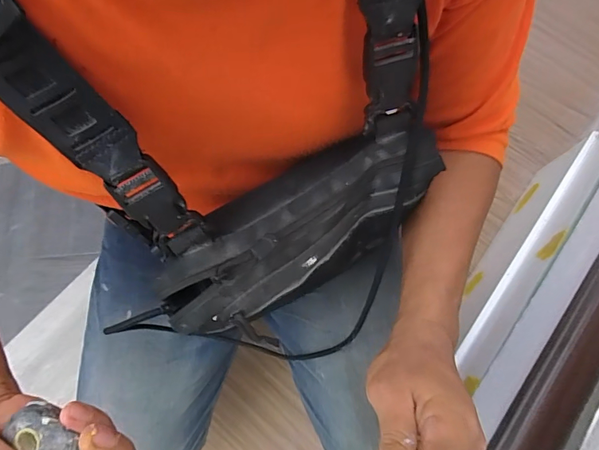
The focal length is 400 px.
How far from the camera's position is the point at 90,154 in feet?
0.725

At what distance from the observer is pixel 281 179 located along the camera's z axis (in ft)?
0.987

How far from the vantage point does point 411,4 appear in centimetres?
22.4

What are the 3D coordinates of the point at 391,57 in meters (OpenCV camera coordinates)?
(0.055, -0.101, 0.243)

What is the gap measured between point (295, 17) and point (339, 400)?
1.146 ft

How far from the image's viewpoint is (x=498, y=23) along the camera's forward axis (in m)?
0.284

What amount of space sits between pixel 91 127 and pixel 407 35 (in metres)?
0.185

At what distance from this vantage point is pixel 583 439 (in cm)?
28.8

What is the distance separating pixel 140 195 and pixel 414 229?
226mm

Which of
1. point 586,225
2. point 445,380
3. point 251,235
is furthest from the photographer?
point 586,225

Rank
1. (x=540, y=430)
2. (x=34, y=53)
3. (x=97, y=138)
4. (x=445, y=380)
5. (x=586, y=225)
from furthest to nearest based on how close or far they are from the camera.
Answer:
(x=586, y=225) → (x=540, y=430) → (x=445, y=380) → (x=97, y=138) → (x=34, y=53)

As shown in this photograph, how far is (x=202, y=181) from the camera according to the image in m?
0.314

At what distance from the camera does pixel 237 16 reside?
21.1cm

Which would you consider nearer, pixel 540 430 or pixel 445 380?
pixel 445 380

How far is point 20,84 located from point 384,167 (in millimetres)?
222

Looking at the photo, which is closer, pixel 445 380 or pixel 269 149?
pixel 445 380

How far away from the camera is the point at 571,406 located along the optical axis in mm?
322

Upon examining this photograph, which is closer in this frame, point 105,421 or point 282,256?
point 105,421

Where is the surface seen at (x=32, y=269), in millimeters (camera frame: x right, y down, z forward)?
(-518, 86, 781)

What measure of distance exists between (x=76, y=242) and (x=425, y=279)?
0.731m

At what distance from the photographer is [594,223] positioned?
0.507 m

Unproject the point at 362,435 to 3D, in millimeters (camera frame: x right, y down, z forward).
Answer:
(62, 206, 394)

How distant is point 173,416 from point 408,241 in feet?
1.201
